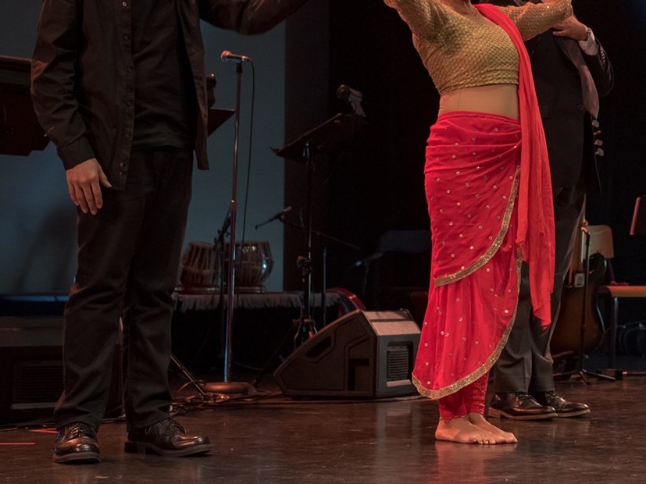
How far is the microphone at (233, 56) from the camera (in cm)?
429.7
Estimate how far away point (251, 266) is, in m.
5.67
